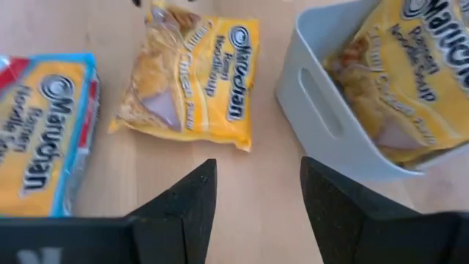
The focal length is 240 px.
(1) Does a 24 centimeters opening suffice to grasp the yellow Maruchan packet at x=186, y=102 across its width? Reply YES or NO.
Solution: YES
